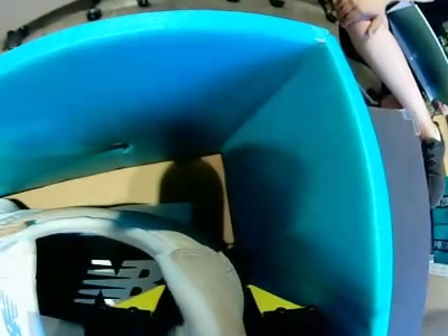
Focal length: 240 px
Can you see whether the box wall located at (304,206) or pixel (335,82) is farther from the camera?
The box wall located at (304,206), it's more distant.
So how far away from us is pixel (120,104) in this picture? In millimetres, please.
76 millimetres.
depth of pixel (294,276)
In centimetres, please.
It's roughly 10 centimetres from the lens.
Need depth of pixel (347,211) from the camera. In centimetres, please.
It's roughly 6 centimetres from the lens.
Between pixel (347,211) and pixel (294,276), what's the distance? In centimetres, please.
About 5 centimetres.
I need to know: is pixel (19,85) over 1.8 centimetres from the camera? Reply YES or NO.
YES
